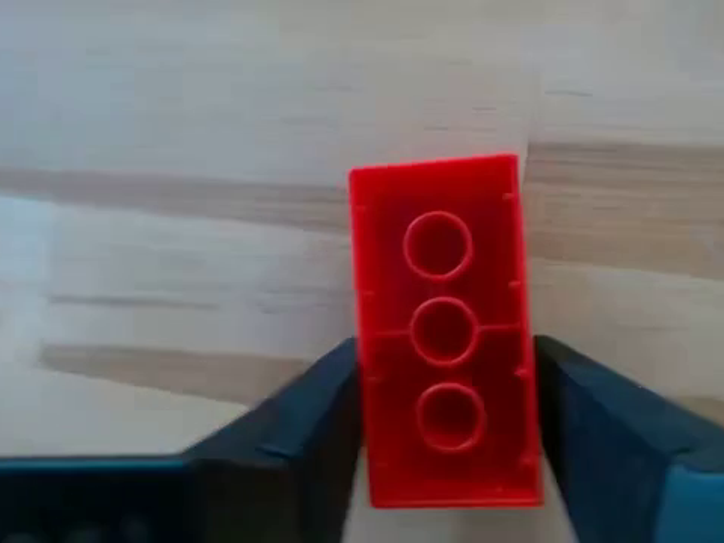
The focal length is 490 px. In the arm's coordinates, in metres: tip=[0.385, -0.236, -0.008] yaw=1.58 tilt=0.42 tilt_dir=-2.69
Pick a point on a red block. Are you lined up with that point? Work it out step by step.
Red block: pixel (444, 326)
Going straight down, the gripper lands at: (456, 356)
Error right in the picture: about 0.000 m
Error up in the picture: about 0.008 m
Picture right, in the arm's axes = (cos(yaw), sin(yaw)) = (cos(1.58), sin(1.58)) = (-0.009, 1.000)
Picture up, in the arm's axes = (-sin(yaw), cos(yaw)) = (-1.000, -0.009)
Move = error right * picture right + error up * picture up = 0.000 * (-0.009, 1.000) + 0.008 * (-1.000, -0.009) = (-0.008, 0.000) m
Goal = tip + move = (0.385, -0.236) + (-0.008, 0.000) = (0.377, -0.236) m
Length of the move = sqrt((-0.008)^2 + 0.000^2) = 0.008 m
Lined up (within 0.02 m)? 0.008 < 0.02, so yes
